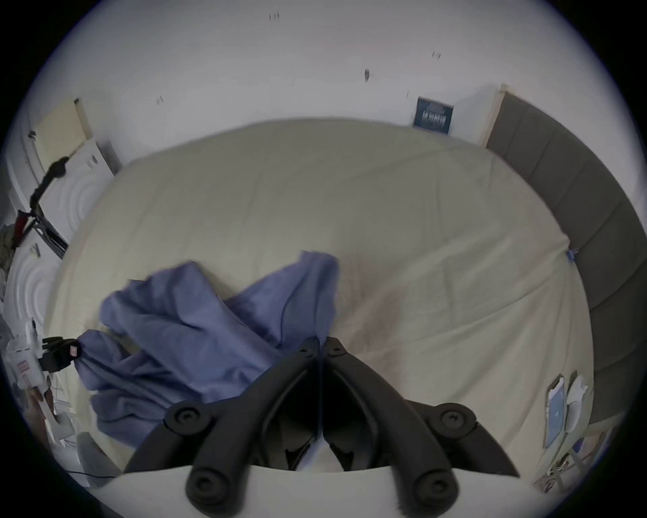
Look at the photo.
Question: Compare the depth of the surface at <314, 143> and the surface at <434, 209>. Which is farther?
Answer: surface at <314, 143>

Question: Compare the depth of the surface at <354, 375> and the surface at <421, 204>. Which is farther?
Answer: surface at <421, 204>

Question: If I'm looking through this camera, how far away is the surface at <266, 240> in m? Digits only.
Answer: 0.275

